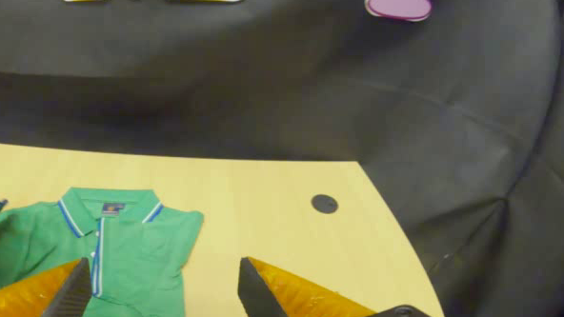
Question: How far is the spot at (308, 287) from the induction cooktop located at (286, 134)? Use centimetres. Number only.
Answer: Not in this picture.

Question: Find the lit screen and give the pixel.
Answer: Not visible.

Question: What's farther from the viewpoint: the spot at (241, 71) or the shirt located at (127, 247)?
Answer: spot at (241, 71)

